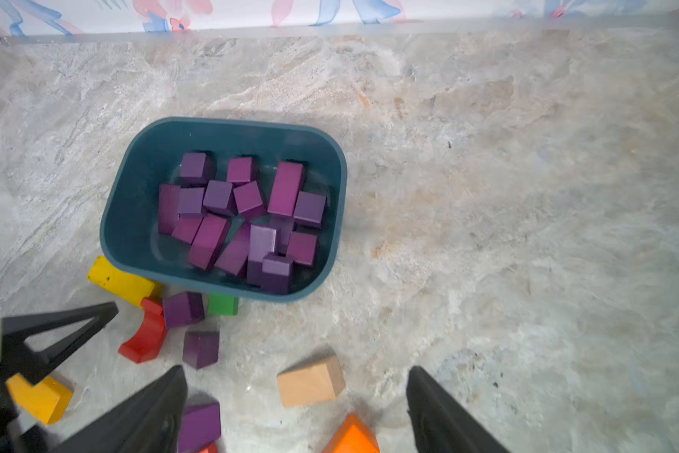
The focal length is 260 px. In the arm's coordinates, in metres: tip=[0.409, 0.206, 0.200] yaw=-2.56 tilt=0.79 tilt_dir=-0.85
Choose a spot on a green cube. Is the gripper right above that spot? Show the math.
Green cube: pixel (222, 303)
Where the gripper would land: (328, 344)
Gap right in the image ≈ -0.111 m
Gap up in the image ≈ 0.037 m
Image right, in the arm's axes = (cos(yaw), sin(yaw)) = (cos(-2.56), sin(-2.56)) = (-0.836, -0.549)
Image up, in the arm's axes = (-sin(yaw), cos(yaw)) = (0.549, -0.836)
Move = gap right * image right + gap up * image up = -0.111 * (-0.836, -0.549) + 0.037 * (0.549, -0.836) = (0.113, 0.030) m
Goal = tip + move = (0.409, 0.206) + (0.113, 0.030) = (0.522, 0.236) m
Length of the move = sqrt(0.113^2 + 0.030^2) = 0.117 m
Lined up (within 0.02 m)? 0.117 >= 0.02, so no
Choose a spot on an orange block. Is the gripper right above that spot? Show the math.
Orange block: pixel (353, 445)
Where the gripper would land: (328, 344)
Gap right in the image ≈ 0.021 m
Gap up in the image ≈ -0.072 m
Image right, in the arm's axes = (cos(yaw), sin(yaw)) = (cos(-2.56), sin(-2.56)) = (-0.836, -0.549)
Image up, in the arm's axes = (-sin(yaw), cos(yaw)) = (0.549, -0.836)
Move = gap right * image right + gap up * image up = 0.021 * (-0.836, -0.549) + (-0.072) * (0.549, -0.836) = (-0.057, 0.049) m
Goal = tip + move = (0.409, 0.206) + (-0.057, 0.049) = (0.352, 0.255) m
Length of the move = sqrt((-0.057)^2 + 0.049^2) = 0.075 m
Lined up (within 0.02 m)? 0.075 >= 0.02, so no
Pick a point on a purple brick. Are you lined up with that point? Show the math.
Purple brick: pixel (184, 306)
Where the gripper would land: (328, 344)
Gap right in the image ≈ -0.144 m
Gap up in the image ≈ 0.034 m
Image right, in the arm's axes = (cos(yaw), sin(yaw)) = (cos(-2.56), sin(-2.56)) = (-0.836, -0.549)
Image up, in the arm's axes = (-sin(yaw), cos(yaw)) = (0.549, -0.836)
Move = gap right * image right + gap up * image up = -0.144 * (-0.836, -0.549) + 0.034 * (0.549, -0.836) = (0.139, 0.051) m
Goal = tip + move = (0.409, 0.206) + (0.139, 0.051) = (0.548, 0.257) m
Length of the move = sqrt(0.139^2 + 0.051^2) = 0.148 m
Lined up (within 0.02 m)? 0.148 >= 0.02, so no
